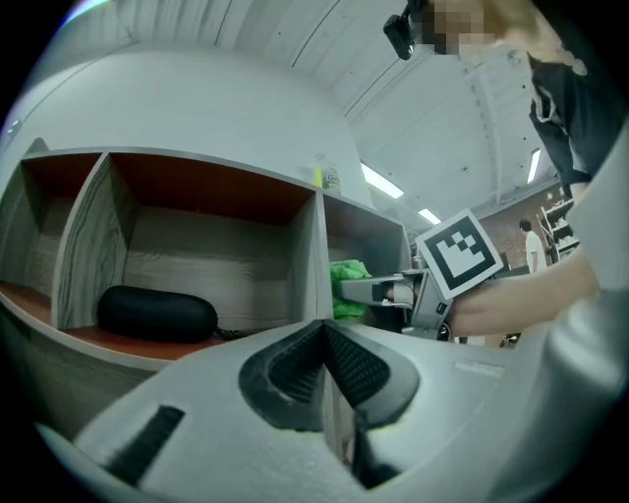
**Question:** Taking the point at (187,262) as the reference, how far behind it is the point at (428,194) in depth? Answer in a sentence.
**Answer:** The point at (428,194) sits deeper in the scene than the point at (187,262), by 245.4 cm.

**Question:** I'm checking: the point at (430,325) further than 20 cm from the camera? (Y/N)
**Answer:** N

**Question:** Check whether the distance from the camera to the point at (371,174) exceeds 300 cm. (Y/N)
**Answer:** N

